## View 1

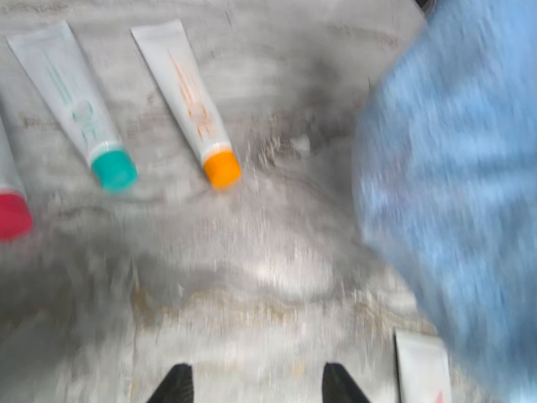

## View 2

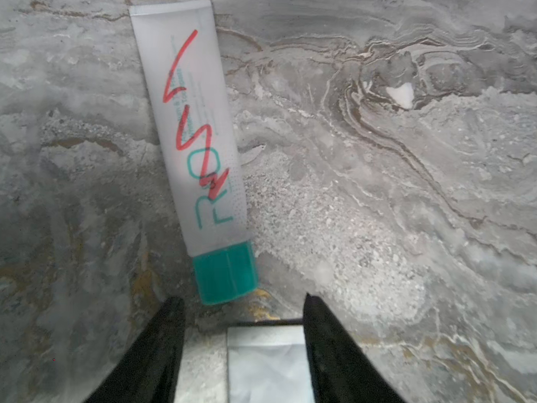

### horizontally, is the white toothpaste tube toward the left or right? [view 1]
left

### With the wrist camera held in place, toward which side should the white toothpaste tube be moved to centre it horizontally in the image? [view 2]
right

